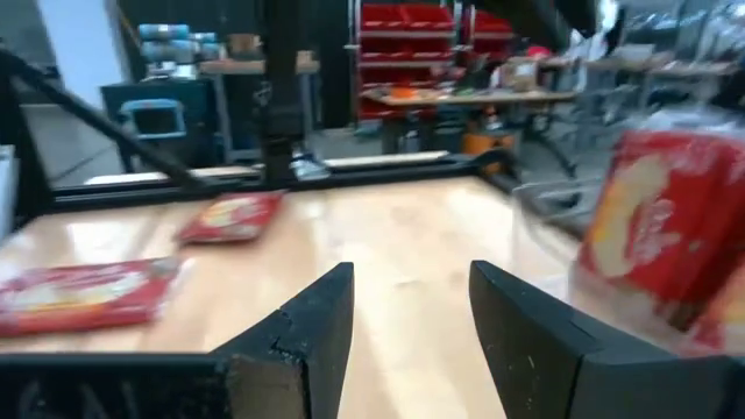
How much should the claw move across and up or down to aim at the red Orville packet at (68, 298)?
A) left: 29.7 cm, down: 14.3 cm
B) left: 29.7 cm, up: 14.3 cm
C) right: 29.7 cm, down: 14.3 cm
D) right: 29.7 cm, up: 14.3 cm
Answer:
A
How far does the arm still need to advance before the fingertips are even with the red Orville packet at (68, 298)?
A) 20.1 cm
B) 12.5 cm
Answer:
A
